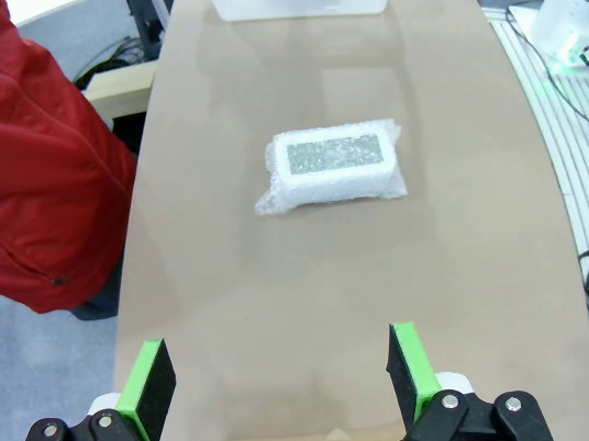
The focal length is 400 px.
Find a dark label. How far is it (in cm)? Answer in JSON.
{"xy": [335, 166], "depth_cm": 44.6}
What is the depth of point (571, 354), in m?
0.38
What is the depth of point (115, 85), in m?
1.53
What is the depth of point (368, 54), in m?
0.58
